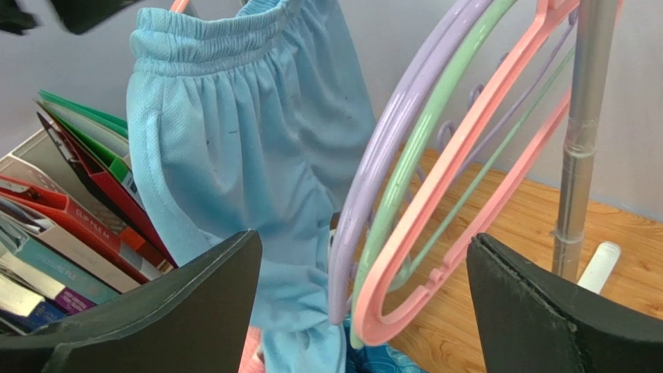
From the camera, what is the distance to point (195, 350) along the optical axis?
0.098 m

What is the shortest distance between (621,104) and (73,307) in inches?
29.18

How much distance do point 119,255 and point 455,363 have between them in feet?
1.431

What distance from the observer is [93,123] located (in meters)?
0.575

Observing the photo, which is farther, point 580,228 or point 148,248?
point 148,248

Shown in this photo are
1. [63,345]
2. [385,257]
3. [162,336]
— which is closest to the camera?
[63,345]

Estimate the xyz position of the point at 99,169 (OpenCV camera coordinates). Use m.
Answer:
(-0.254, -0.019, 0.516)

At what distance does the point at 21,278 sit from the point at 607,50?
0.646m

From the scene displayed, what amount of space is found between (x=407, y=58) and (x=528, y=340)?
0.713 meters

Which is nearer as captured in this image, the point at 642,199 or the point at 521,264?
the point at 521,264

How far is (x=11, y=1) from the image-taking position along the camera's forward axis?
1.033 feet

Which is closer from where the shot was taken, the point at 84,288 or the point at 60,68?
the point at 84,288

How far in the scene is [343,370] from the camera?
467 mm

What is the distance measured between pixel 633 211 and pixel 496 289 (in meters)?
0.708

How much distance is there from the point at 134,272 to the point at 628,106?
665mm

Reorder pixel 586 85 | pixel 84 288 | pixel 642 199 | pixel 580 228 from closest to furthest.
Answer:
pixel 586 85, pixel 580 228, pixel 84 288, pixel 642 199

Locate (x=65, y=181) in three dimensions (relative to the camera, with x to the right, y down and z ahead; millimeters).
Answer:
(-289, -5, 515)

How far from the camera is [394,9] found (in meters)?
0.702

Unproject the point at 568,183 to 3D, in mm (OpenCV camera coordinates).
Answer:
(190, -2, 351)

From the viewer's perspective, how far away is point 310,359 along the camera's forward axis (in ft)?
1.613

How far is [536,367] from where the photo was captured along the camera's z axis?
0.282 feet

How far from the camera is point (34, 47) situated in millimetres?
630

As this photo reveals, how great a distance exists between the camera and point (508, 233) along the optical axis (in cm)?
69.8
